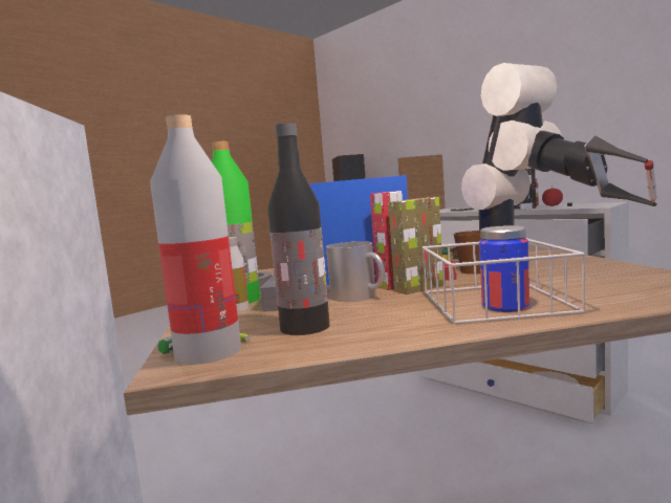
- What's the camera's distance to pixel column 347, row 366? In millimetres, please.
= 546
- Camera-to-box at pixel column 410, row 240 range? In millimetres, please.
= 827
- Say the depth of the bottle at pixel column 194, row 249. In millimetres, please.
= 551
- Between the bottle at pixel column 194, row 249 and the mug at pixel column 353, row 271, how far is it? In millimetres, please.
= 331
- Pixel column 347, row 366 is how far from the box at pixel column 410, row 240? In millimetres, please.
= 345
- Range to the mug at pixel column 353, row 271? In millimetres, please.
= 807
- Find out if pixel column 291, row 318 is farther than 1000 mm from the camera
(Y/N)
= N
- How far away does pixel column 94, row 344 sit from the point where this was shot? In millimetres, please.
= 1065
